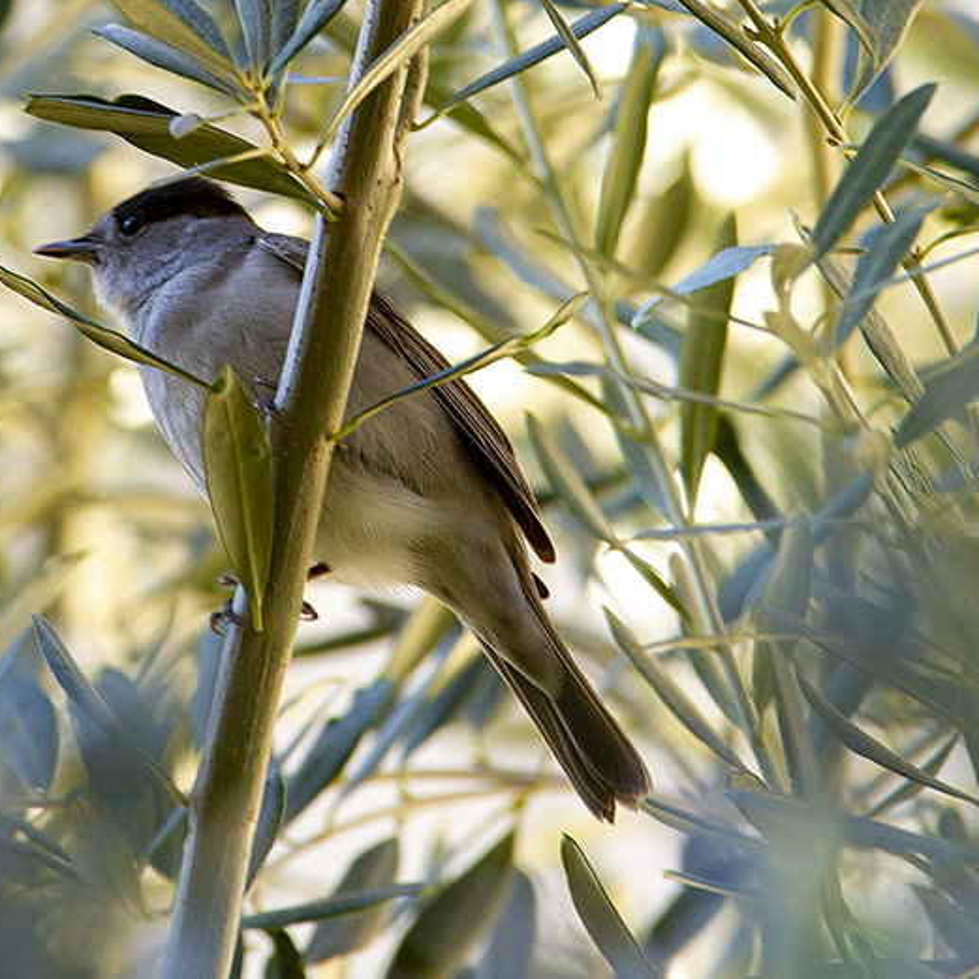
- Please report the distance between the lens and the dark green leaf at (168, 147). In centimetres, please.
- 42 centimetres
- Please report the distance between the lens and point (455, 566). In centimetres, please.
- 63 centimetres
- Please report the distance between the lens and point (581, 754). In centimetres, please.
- 61 centimetres
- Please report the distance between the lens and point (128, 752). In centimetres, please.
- 46 centimetres
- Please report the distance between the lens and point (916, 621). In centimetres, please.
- 37 centimetres
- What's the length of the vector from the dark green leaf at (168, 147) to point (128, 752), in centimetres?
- 11 centimetres
